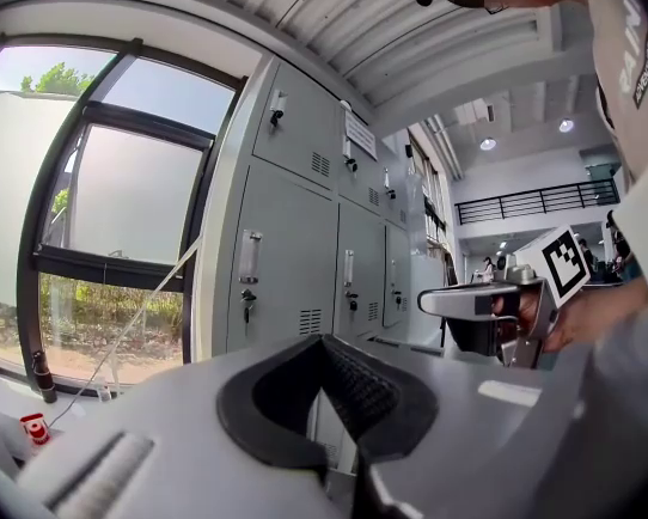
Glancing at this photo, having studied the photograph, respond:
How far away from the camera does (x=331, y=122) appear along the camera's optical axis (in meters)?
0.55

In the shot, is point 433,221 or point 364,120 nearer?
point 364,120

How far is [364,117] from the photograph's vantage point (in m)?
1.53

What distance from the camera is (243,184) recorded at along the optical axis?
344 millimetres

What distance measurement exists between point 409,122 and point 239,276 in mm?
2050

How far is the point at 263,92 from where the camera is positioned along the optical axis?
0.37m

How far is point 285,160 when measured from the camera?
416mm

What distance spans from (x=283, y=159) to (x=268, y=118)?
4.83 inches

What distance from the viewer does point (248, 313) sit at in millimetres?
314

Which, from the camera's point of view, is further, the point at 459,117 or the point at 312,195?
the point at 459,117

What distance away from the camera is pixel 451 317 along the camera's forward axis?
6.27 inches

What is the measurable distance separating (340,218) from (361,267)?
184 millimetres

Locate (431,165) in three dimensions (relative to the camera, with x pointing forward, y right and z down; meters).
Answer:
(5.100, 3.614, -3.120)

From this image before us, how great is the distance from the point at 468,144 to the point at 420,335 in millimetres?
6731

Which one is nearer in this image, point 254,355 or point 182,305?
point 254,355

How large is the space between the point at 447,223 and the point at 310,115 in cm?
631.2

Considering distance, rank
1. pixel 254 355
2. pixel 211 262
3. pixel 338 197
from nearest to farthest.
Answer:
pixel 254 355 < pixel 211 262 < pixel 338 197

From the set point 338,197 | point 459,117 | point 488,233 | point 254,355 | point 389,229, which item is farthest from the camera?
point 488,233

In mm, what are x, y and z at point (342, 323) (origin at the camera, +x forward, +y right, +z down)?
(525, 55, 192)

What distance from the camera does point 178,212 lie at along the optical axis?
0.80 meters

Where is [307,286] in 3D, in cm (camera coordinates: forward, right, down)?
(45.1, -4.1, 6.8)

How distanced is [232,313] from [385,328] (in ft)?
2.00

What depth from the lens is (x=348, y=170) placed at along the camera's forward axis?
1.945 ft
